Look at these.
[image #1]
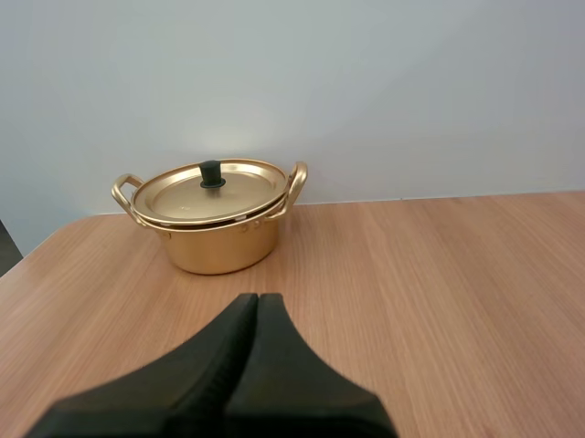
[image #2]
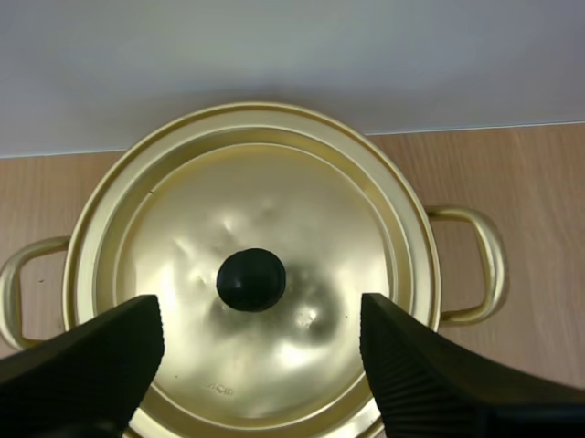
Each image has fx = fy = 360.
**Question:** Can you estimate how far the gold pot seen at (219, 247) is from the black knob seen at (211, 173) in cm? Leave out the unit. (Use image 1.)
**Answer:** 8.4

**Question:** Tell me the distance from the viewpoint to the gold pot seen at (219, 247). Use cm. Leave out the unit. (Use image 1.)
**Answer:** 34.3

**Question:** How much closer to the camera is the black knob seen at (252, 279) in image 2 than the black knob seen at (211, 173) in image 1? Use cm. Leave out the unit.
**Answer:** 23.3

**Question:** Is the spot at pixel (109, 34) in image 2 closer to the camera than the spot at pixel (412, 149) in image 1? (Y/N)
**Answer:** Y

